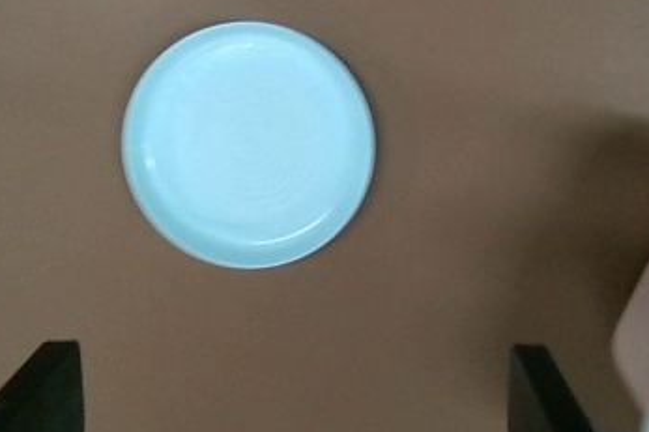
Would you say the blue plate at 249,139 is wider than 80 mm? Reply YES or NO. YES
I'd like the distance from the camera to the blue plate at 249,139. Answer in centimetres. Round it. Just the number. 55
